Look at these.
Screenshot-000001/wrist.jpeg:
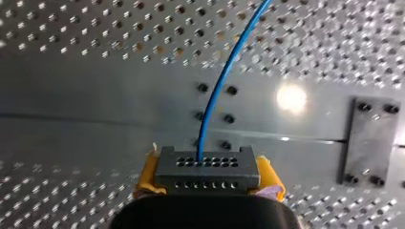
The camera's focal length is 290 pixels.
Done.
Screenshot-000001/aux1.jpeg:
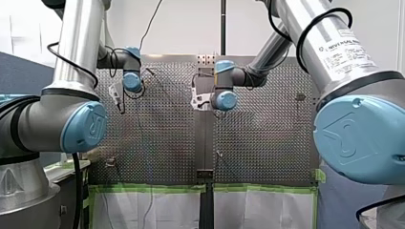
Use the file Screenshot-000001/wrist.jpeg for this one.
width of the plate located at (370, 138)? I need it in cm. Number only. 4.8
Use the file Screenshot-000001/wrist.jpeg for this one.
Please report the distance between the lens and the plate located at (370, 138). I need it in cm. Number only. 30.9
